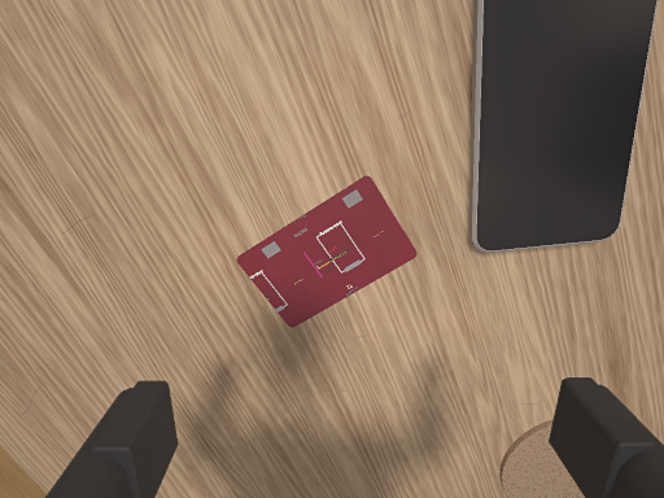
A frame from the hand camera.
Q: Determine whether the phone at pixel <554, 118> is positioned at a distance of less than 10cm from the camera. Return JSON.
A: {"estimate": false}
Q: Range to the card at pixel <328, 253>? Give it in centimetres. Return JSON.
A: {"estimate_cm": 22.7}
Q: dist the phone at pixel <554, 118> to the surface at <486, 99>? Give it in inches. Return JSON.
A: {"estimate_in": 1.3}
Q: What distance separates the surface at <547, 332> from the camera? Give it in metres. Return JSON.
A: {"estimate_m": 0.249}
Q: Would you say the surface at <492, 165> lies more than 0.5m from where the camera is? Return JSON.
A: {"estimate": false}
